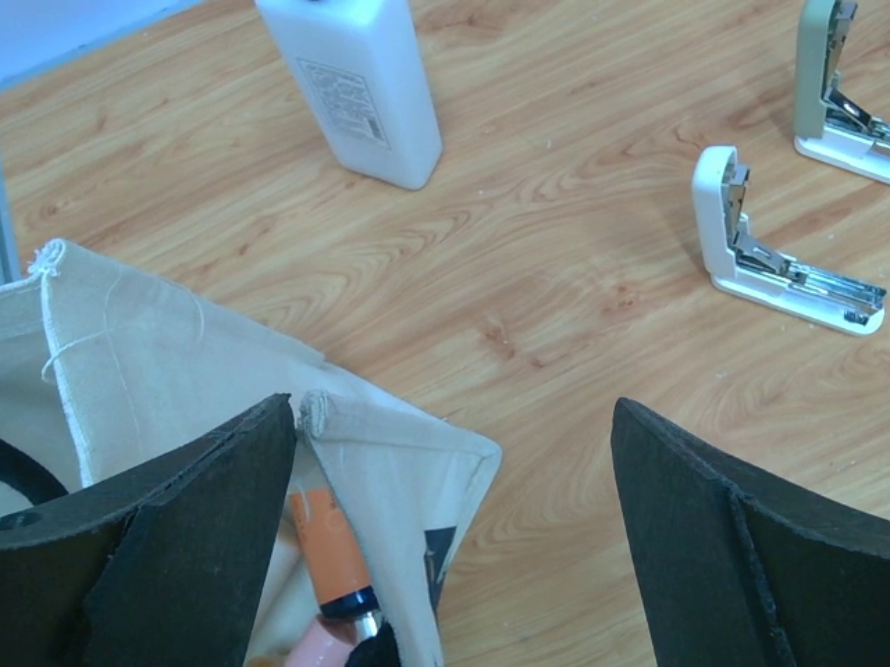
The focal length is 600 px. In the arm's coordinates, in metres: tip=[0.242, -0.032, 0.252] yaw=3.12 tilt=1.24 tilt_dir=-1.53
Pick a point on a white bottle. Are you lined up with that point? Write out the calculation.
White bottle: at (345, 40)
Where the gripper would land if it went straight down: (513, 496)
Offset right in the picture ≈ -0.075 m
Offset up in the picture ≈ 0.224 m
Picture right, in the arm's axes = (cos(yaw), sin(yaw)) = (cos(3.12), sin(3.12)) = (-1.000, 0.022)
Picture up, in the arm's axes = (-sin(yaw), cos(yaw)) = (-0.022, -1.000)
Move = offset right × picture right + offset up × picture up = -0.075 × (-1.000, 0.022) + 0.224 × (-0.022, -1.000) = (0.070, -0.226) m
New position = tip + move = (0.242, -0.032) + (0.070, -0.226) = (0.312, -0.258) m
Distance to move = √(0.070² + (-0.226)²) = 0.237 m
Lined up (within 0.02 m)? 0.237 ≥ 0.02, so no
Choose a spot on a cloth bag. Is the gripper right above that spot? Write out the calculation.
Cloth bag: at (88, 360)
Where the gripper would land if it went straight down: (513, 496)
Offset right in the picture ≈ -0.108 m
Offset up in the picture ≈ 0.018 m
Picture right, in the arm's axes = (cos(yaw), sin(yaw)) = (cos(3.12), sin(3.12)) = (-1.000, 0.022)
Picture up, in the arm's axes = (-sin(yaw), cos(yaw)) = (-0.022, -1.000)
Move = offset right × picture right + offset up × picture up = -0.108 × (-1.000, 0.022) + 0.018 × (-0.022, -1.000) = (0.108, -0.020) m
New position = tip + move = (0.242, -0.032) + (0.108, -0.020) = (0.350, -0.052) m
Distance to move = √(0.108² + (-0.020)²) = 0.110 m
Lined up (within 0.02 m)? 0.110 ≥ 0.02, so no
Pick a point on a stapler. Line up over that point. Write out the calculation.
Stapler: at (846, 138)
Where the gripper would land if it went straight down: (513, 496)
Offset right in the picture ≈ 0.231 m
Offset up in the picture ≈ 0.231 m
Picture right, in the arm's axes = (cos(yaw), sin(yaw)) = (cos(3.12), sin(3.12)) = (-1.000, 0.022)
Picture up, in the arm's axes = (-sin(yaw), cos(yaw)) = (-0.022, -1.000)
Move = offset right × picture right + offset up × picture up = 0.231 × (-1.000, 0.022) + 0.231 × (-0.022, -1.000) = (-0.236, -0.226) m
New position = tip + move = (0.242, -0.032) + (-0.236, -0.226) = (0.006, -0.258) m
Distance to move = √((-0.236)² + (-0.226)²) = 0.327 m
Lined up before the move (within 0.02 m)? 0.327 ≥ 0.02, so no
